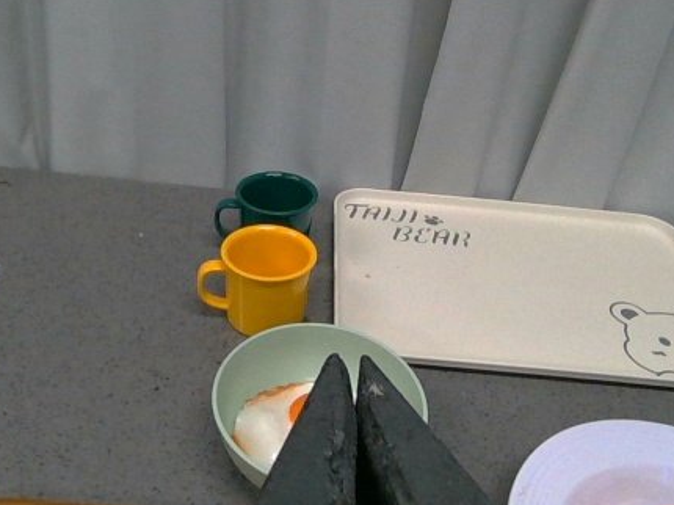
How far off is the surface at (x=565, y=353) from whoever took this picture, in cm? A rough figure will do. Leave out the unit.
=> 54
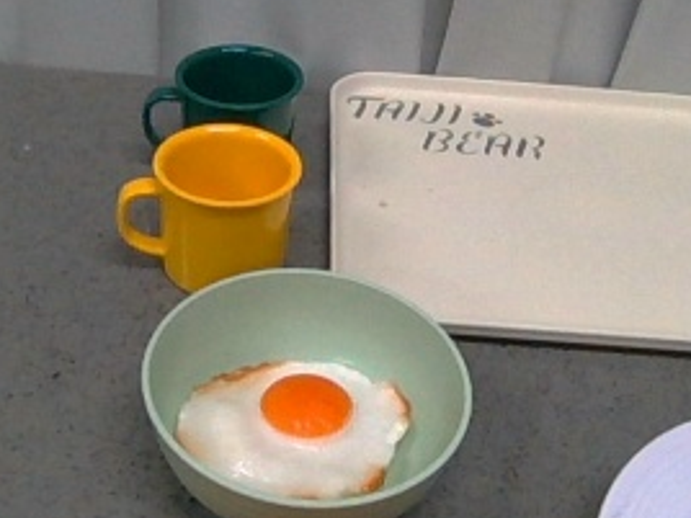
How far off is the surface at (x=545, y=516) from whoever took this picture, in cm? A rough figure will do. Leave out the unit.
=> 46
